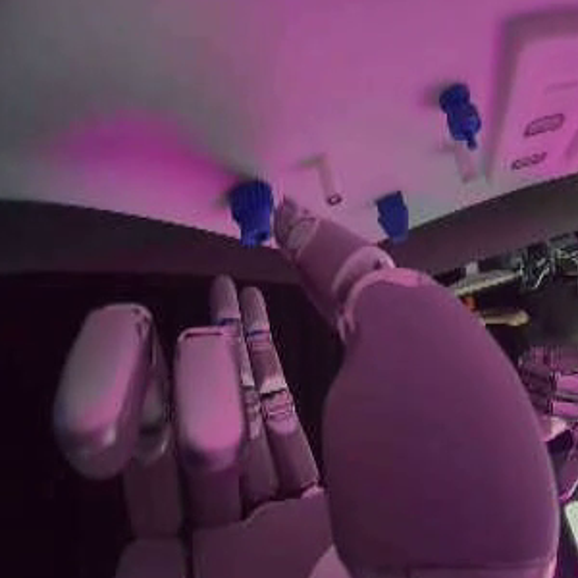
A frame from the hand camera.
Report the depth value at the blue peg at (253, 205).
0.122 m
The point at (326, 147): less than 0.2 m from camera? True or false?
True
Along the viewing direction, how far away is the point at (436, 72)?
0.076 m
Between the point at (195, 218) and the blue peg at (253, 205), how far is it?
0.039 m
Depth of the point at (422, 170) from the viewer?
0.140 m
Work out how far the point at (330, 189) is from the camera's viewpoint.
0.116 m
